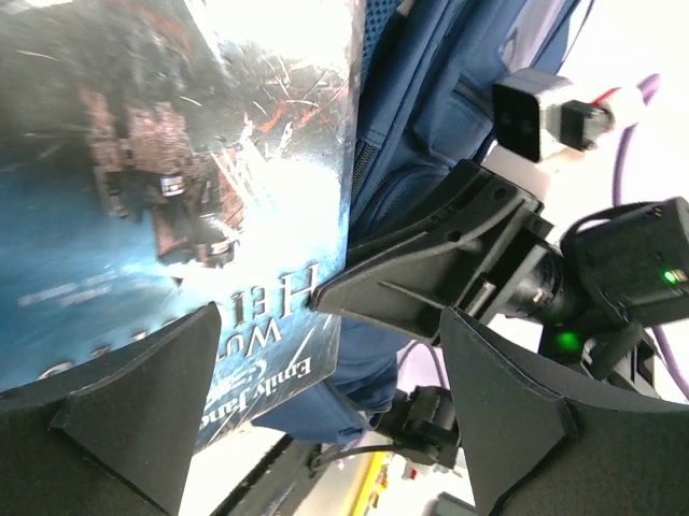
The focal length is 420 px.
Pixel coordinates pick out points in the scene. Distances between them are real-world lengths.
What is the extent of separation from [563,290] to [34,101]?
28.1cm

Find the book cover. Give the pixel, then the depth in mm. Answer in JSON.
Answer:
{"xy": [163, 194], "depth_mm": 137}

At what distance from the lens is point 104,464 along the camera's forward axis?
79 millimetres

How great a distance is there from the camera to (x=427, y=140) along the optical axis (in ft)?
0.777

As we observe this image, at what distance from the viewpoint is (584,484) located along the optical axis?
62 mm

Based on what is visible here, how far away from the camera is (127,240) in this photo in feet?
0.441

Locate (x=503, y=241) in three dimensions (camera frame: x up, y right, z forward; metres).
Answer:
(0.012, 0.081, 0.220)

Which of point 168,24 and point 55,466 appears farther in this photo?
point 168,24

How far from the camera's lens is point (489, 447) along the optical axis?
0.100 meters

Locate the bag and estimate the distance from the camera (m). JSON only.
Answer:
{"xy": [431, 119], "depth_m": 0.228}

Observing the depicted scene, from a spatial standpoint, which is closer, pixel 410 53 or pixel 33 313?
pixel 33 313

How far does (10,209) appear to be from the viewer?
109 millimetres

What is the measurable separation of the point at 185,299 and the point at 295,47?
98mm

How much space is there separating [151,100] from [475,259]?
0.169 meters

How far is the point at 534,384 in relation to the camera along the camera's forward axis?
0.080 meters

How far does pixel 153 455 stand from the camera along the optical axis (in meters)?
0.099

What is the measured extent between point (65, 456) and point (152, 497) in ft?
0.124

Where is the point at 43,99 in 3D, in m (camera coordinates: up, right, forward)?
(0.041, -0.077, 0.105)

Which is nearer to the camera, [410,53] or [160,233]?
[160,233]
